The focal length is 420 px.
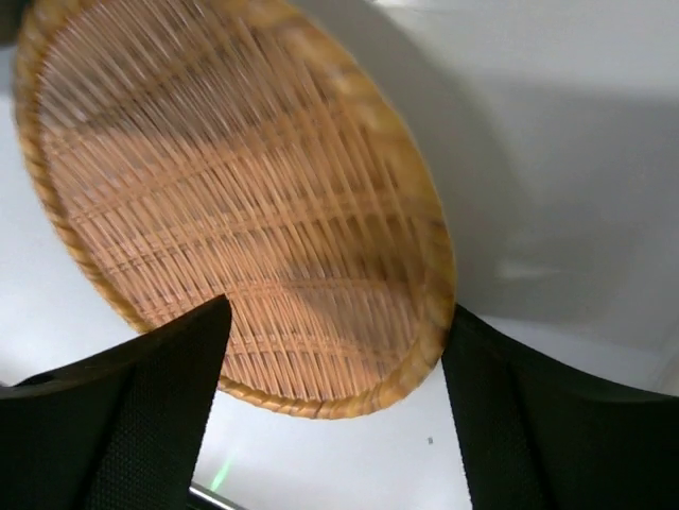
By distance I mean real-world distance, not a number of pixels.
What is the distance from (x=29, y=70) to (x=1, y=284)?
0.25m

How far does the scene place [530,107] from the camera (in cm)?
10.0

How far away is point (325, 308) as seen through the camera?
0.491ft

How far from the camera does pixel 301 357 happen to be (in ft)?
0.55

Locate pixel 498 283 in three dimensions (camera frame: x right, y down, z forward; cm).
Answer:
(4.7, 1.0, 13.2)

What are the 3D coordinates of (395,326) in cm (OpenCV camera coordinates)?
(1.5, 2.5, 14.0)

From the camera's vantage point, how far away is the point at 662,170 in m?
0.10

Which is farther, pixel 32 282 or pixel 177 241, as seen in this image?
pixel 32 282

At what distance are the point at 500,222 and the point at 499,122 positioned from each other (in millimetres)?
29

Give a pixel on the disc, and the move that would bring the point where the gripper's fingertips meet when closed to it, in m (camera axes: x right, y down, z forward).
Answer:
[233,202], offset (-0.033, -0.036, -0.007)

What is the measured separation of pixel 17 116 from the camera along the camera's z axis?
15.2cm

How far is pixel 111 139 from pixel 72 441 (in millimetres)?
117

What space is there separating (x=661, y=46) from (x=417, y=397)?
0.481 ft

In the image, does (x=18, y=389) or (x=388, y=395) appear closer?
(x=18, y=389)

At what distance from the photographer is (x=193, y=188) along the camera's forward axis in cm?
14.7

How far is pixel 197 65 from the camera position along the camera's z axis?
0.12 metres

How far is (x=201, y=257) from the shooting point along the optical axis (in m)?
0.16

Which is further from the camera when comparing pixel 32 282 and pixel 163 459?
pixel 32 282
